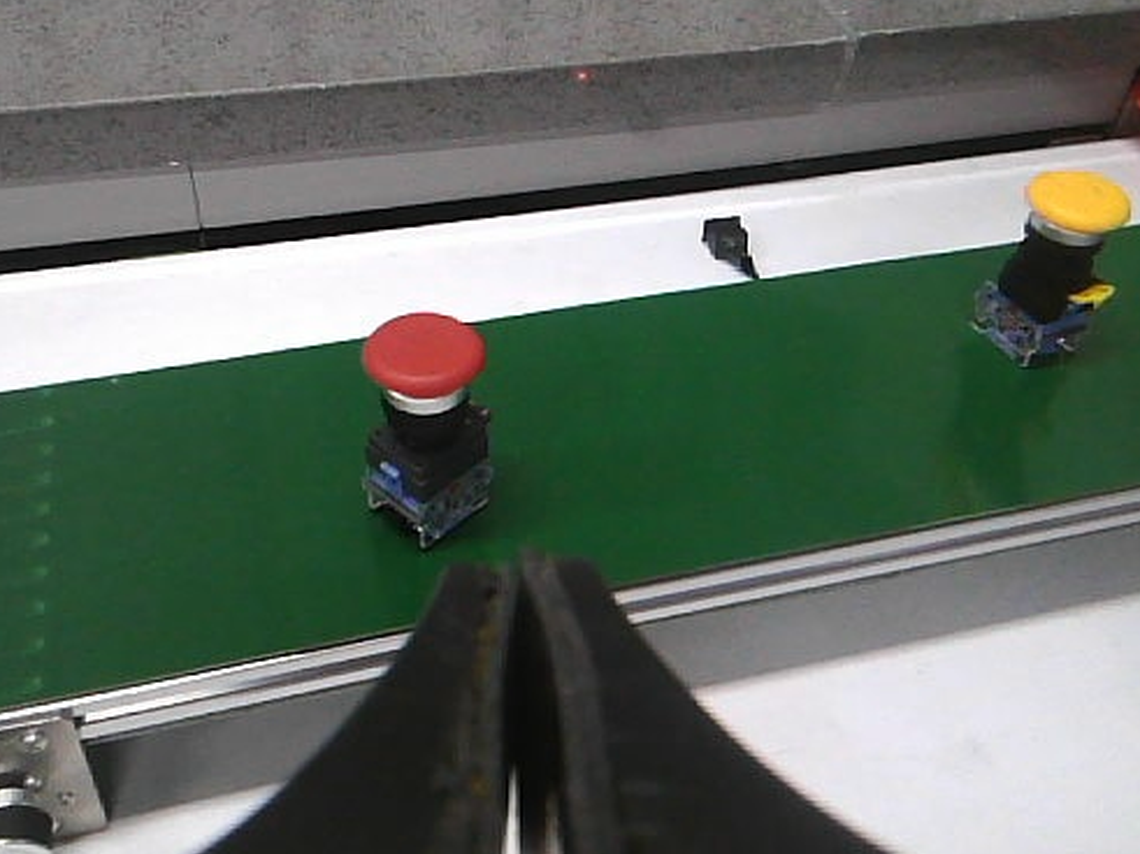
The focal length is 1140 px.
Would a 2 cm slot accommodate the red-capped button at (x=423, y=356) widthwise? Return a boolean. false
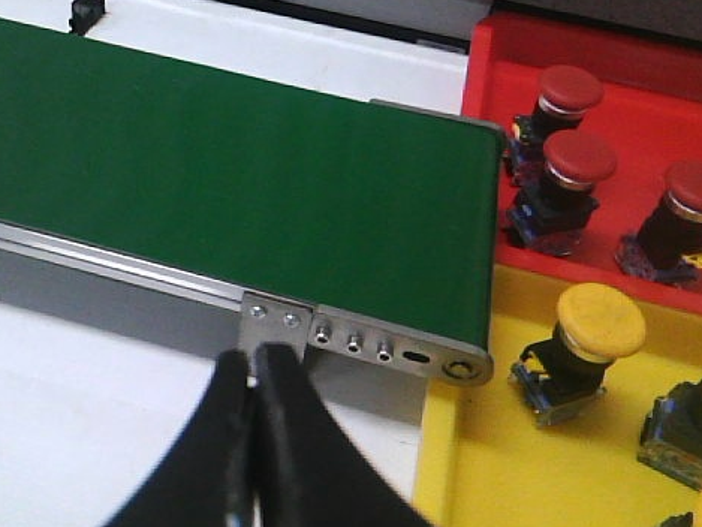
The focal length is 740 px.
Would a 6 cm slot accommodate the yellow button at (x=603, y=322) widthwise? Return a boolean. true
